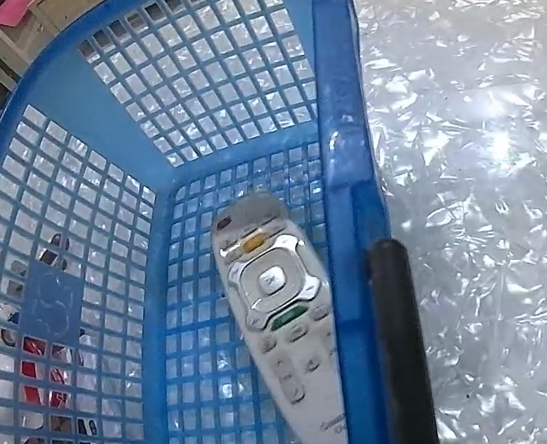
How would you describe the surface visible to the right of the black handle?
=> It is a shiny, crinkled, silvery-white surface that reflects light.
Depth reading at the point at (472, 396)? A rough figure will do. Say it as you would aloud.
=> six inches
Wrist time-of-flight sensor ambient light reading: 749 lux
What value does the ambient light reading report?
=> 749 lux
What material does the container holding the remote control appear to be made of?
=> It appears to be made of plastic.
Tell me how far into the scene the point at (241, 316) sits, measured from the camera. A rough figure will do. Say it as you would aloud.
=> eight inches
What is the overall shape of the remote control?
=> The remote control is long and narrow with a rounded end.
